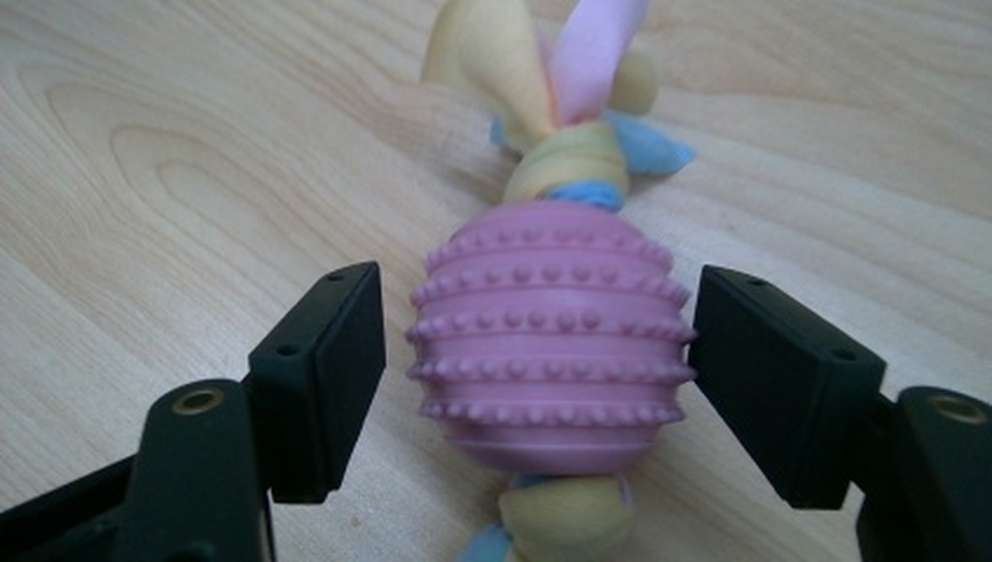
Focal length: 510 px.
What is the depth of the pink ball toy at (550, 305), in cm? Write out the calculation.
Physical size ≈ 4.0 cm
Edge pixels: (550, 202), (550, 471)
Size in the image = 471 − 202 = 269 px
Distance = focal length × physical size / size in the image = 510 × 4.0 / 269 = 7.6 cm
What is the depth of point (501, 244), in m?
0.077
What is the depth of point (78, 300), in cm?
14.5
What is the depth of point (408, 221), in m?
0.145
